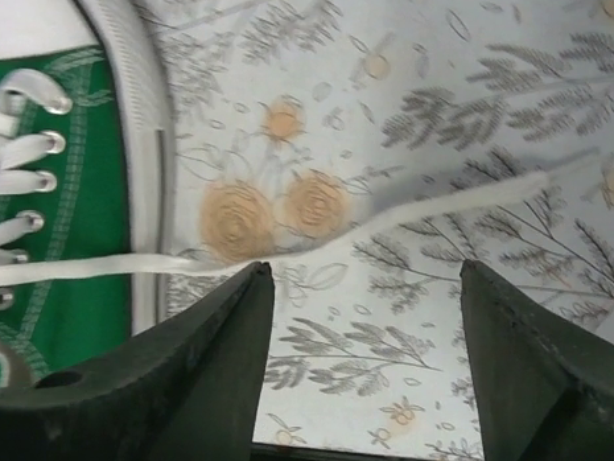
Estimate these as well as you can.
[request] In the photo, does the green sneaker near (65, 110) appear to the left of the hand?
[reply] yes
[request] How far does the TCP still need to travel forward to reach the level of the green sneaker near (65, 110)? (Unit: cm) Answer in a sentence.
[reply] To be level with the green sneaker near (65, 110), the gripper must still advance 10.0cm.
